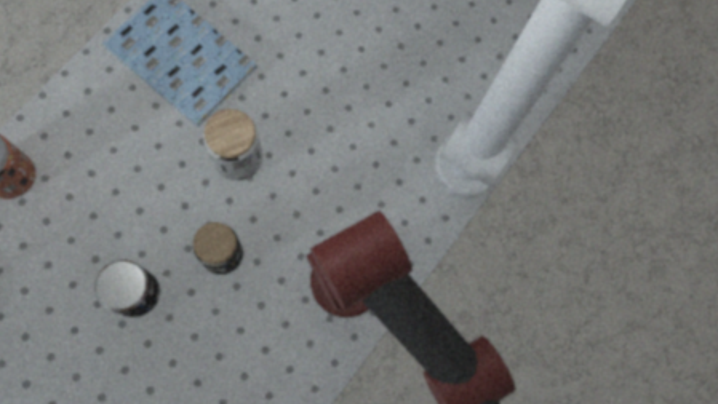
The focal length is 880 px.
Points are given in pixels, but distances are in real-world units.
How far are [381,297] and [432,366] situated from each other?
0.447 ft

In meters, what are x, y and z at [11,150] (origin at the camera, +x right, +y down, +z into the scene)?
(-0.494, -0.076, 1.334)

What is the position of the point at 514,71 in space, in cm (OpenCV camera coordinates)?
(20.0, -16.8, 111.5)

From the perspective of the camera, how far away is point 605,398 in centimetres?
211.5

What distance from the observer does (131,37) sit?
4.856 ft

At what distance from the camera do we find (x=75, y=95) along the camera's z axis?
1.479m

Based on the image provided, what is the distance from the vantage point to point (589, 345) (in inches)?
84.24

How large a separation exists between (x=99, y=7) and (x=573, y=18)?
5.206 ft

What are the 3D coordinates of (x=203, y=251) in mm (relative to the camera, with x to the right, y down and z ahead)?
(-220, 70, 1313)

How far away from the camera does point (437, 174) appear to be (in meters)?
1.458

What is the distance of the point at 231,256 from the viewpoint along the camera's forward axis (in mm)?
1325

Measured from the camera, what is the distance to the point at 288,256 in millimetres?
1440

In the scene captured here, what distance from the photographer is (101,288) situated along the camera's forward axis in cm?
130.9

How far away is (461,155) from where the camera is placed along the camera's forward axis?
1338mm
